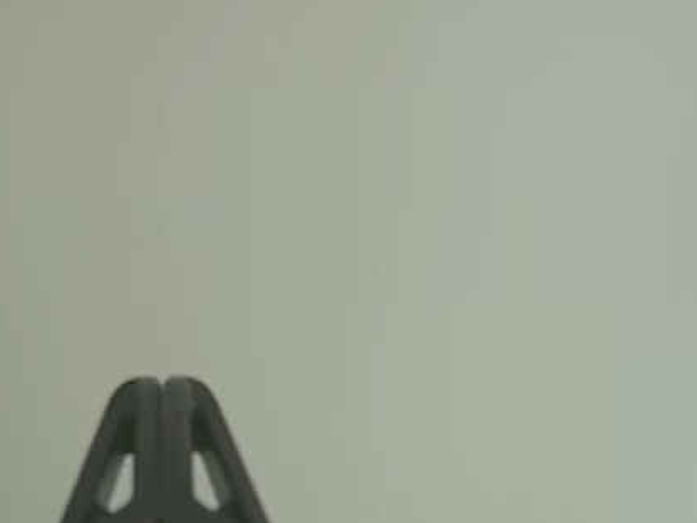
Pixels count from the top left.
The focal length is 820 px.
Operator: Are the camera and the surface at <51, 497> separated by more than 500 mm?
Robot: yes
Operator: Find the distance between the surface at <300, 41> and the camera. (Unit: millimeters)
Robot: 617 mm
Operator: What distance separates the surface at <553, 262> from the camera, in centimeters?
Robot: 74.5 cm
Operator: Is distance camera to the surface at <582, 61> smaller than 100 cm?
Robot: yes
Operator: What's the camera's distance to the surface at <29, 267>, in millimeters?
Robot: 651 mm
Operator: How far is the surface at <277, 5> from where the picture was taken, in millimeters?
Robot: 601 mm
